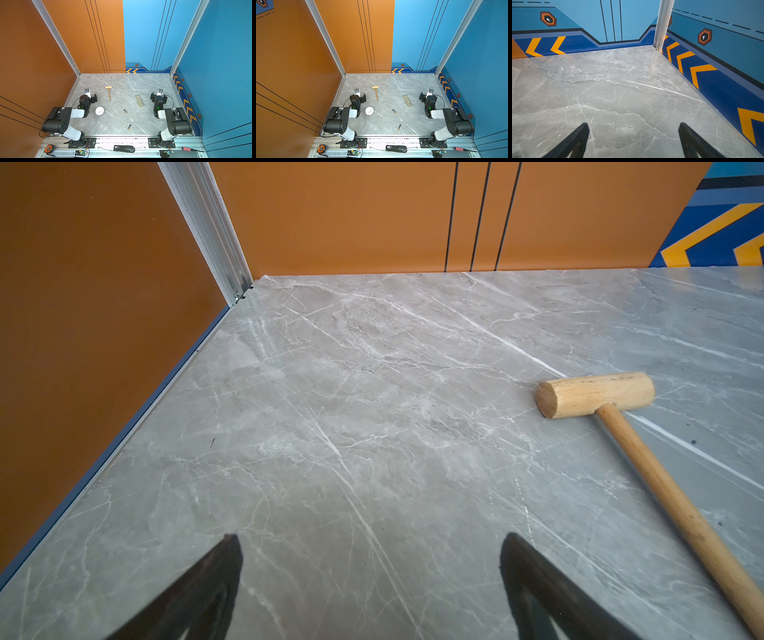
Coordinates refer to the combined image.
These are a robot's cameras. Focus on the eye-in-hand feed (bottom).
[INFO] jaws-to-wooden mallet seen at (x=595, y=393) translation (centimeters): 16 to the right, 0 up, 11 forward
